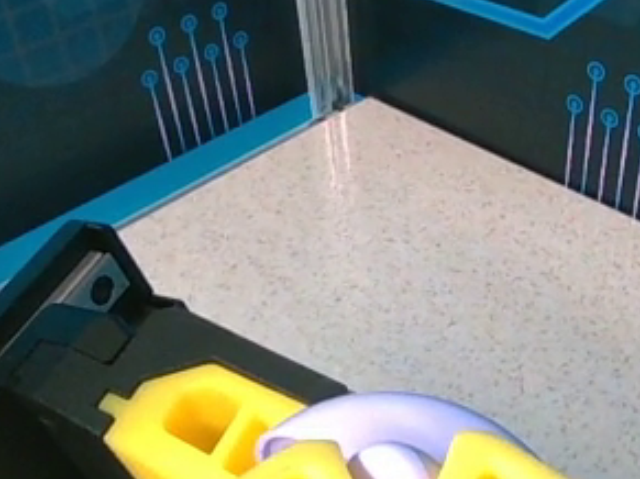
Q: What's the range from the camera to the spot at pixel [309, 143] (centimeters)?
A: 89.9 cm
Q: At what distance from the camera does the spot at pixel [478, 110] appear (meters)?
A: 0.849 m
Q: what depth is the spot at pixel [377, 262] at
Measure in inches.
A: 29.1 in
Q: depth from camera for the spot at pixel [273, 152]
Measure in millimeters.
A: 893 mm
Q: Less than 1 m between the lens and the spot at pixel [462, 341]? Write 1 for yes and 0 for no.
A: 1
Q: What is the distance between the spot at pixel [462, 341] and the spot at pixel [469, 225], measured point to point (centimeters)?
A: 14.2 cm
